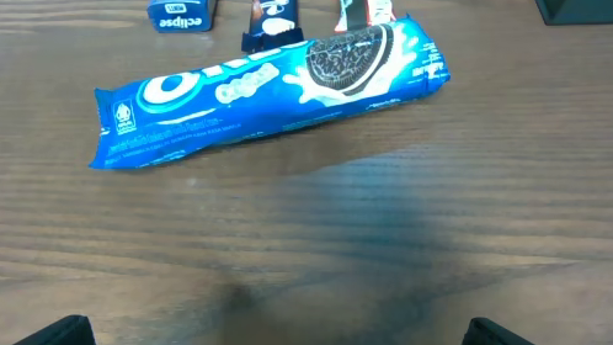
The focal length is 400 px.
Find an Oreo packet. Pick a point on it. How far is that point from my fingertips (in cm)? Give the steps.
Where the fingertips would meet: at (269, 338), depth ~ 9.5 cm
Oreo packet: at (310, 83), depth ~ 19.3 cm
Forward = object depth - fingertip depth = 19.3 - 9.5 = 9.8 cm
Right of the fingertips ~ 1.9 cm
Down from the fingertips ~ -8.8 cm
Distance = sqrt(forward**2 + right**2 + down**2) = sqrt(9.8**2 + 1.9**2 + (-8.8)**2) = 13.3 cm
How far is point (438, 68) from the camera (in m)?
0.199
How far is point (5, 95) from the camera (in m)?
0.256
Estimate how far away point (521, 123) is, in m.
0.217
